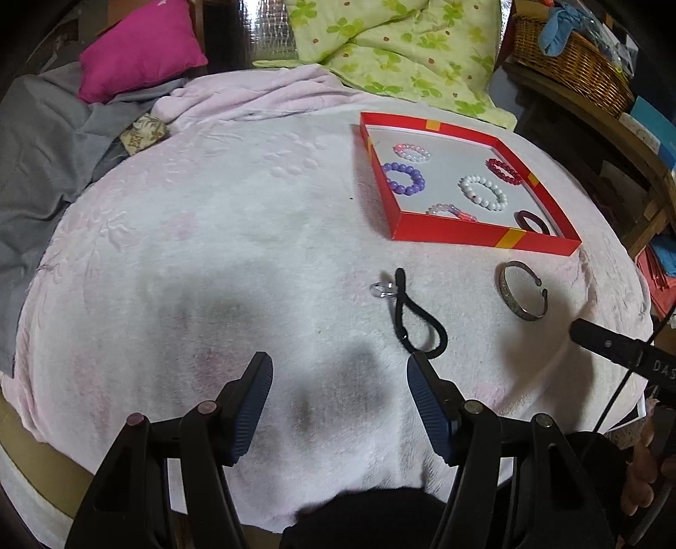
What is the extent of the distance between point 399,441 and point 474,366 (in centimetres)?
7.6

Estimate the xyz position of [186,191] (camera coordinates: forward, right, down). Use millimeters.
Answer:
(252, -178, -116)

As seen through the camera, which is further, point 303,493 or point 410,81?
point 410,81

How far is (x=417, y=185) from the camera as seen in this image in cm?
25.5

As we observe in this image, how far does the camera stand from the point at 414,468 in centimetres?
13.3

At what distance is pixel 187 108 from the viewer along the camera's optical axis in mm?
396

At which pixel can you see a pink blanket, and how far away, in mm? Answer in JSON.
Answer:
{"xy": [211, 253], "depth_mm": 201}

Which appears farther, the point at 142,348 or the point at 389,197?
the point at 389,197

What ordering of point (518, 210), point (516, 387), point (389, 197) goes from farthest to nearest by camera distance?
point (518, 210) > point (389, 197) > point (516, 387)

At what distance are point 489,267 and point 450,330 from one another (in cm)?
8.3

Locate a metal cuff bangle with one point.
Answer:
(523, 291)

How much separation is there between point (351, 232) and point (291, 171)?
0.388ft

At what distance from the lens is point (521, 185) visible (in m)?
0.311

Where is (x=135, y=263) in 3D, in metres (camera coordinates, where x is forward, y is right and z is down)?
(0.193, -0.195, -0.025)

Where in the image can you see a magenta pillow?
[140, 46]

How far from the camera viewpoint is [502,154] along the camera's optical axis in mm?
350

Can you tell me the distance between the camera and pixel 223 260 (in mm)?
197

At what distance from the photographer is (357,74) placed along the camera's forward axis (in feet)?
1.889

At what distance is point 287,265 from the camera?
198 mm

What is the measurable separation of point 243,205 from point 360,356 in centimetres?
18.1

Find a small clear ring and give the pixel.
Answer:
[382, 289]

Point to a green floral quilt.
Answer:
[405, 46]

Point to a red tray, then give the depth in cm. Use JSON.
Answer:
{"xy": [447, 231], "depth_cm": 20.9}
